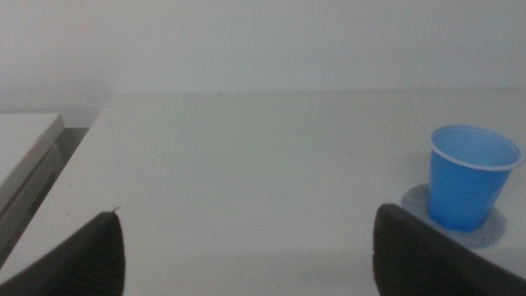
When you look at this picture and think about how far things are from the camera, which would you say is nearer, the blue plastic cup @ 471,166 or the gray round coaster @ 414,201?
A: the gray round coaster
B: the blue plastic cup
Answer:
B: the blue plastic cup
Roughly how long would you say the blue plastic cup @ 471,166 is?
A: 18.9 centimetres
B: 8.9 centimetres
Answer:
B: 8.9 centimetres
